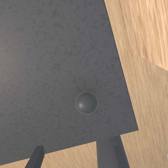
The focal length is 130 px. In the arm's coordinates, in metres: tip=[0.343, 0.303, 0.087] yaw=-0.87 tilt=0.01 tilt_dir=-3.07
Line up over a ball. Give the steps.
Ball: at (86, 103)
Spot straight below the gripper: (82, 101)
Gap right in the picture ≈ 0.008 m
Gap up in the picture ≈ -0.001 m
Picture right, in the arm's axes = (cos(yaw), sin(yaw)) = (cos(-0.87), sin(-0.87)) = (0.645, -0.764)
Picture up, in the arm's axes = (-sin(yaw), cos(yaw)) = (0.764, 0.645)
Move = gap right × picture right + gap up × picture up = 0.008 × (0.645, -0.764) + (-0.001) × (0.764, 0.645) = (0.004, -0.007) m
Goal = tip + move = (0.343, 0.303) + (0.004, -0.007) = (0.347, 0.296) m
Length of the move = √(0.004² + (-0.007)²) = 0.008 m
Lined up before moving (within 0.02 m)? 0.008 < 0.02, so yes
